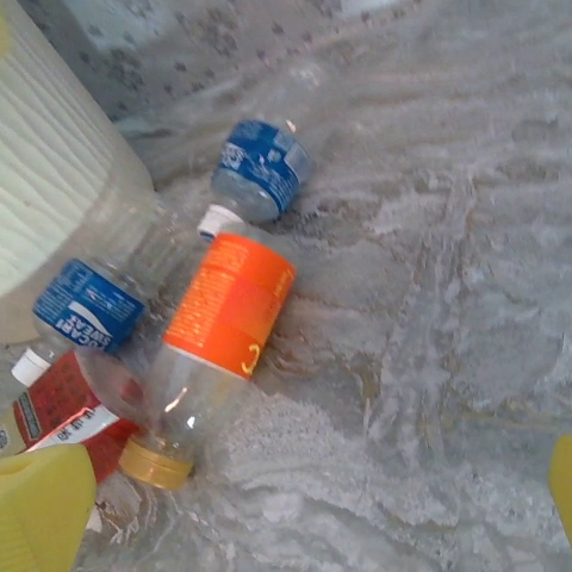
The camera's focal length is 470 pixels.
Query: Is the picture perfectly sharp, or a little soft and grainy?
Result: A little soft and grainy
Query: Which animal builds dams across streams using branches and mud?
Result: The beaver
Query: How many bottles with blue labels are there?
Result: Two
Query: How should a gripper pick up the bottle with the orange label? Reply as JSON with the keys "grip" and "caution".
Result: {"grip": "close the jaws across the middle of the bottle", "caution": "squeeze gently, as the thin plastic may dent"}
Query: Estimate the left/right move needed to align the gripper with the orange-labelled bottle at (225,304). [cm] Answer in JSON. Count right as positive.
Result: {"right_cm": -5.2}
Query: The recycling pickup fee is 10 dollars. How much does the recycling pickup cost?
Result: 10 dollars
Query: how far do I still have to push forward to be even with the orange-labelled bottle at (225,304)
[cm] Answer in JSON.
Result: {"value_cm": 16.9}
